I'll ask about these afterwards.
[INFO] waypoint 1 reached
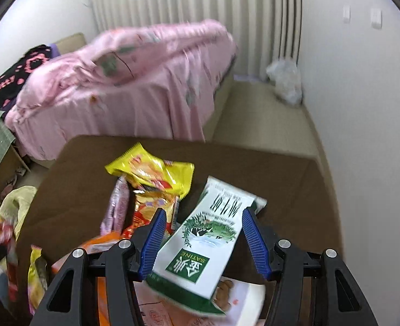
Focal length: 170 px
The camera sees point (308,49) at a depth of 106.3 cm.
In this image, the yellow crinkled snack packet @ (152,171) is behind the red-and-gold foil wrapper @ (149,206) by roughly 4.7 cm.
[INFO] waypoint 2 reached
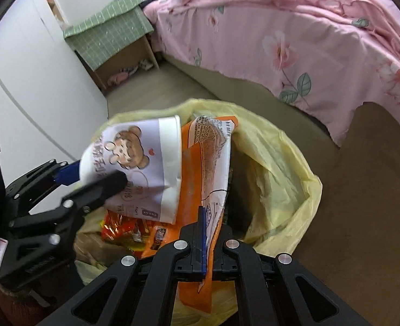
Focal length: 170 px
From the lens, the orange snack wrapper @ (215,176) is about 9.4 cm away.
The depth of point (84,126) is 69.0 cm.
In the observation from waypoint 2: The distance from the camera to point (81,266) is 10.4 cm.
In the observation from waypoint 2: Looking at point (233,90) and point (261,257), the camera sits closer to point (261,257).
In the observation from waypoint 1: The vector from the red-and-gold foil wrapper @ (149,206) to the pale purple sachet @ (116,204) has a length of 4.1 cm.
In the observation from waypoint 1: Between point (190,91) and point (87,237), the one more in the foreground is point (87,237).
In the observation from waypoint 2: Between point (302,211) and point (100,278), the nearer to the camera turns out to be point (100,278).
